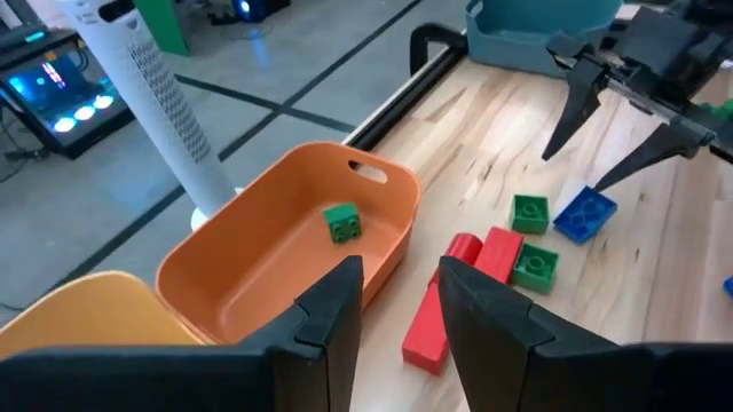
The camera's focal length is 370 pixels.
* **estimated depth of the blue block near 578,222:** 35.3 cm.
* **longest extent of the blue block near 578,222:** 5.2 cm.
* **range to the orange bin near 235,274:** 35.0 cm.
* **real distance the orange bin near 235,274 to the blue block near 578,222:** 33.1 cm.
